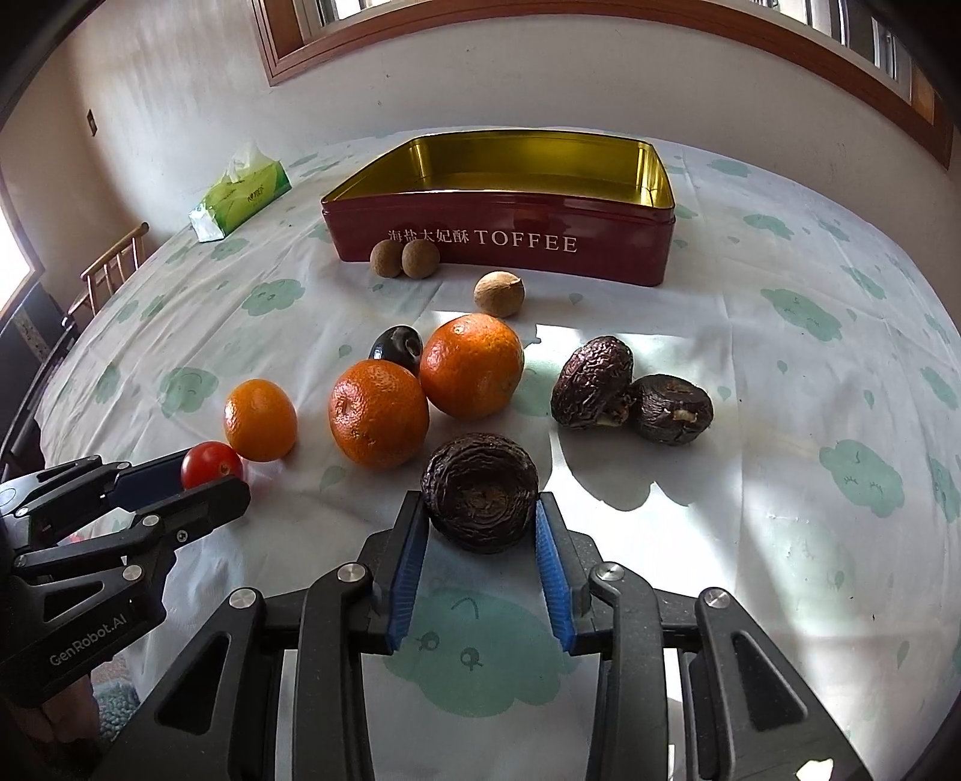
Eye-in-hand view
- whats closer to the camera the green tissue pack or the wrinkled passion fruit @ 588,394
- The wrinkled passion fruit
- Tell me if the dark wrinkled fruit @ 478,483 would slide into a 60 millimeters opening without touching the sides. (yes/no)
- Yes
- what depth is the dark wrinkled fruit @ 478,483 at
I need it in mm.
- 111 millimeters
